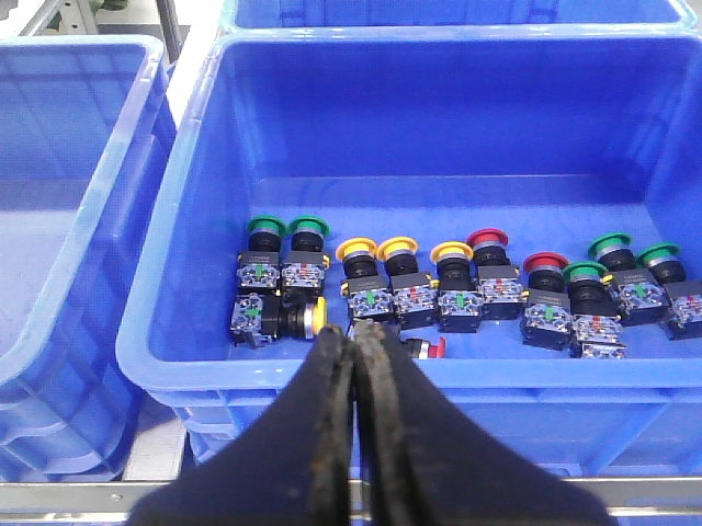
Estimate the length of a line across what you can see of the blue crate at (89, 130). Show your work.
Real size ≈ 34.6 cm
Opposite edges: (87, 38), (87, 479)
Size in pixels = 479 − 38 = 441 px
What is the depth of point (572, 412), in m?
0.30
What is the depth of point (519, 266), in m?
0.49
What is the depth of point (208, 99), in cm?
40.4
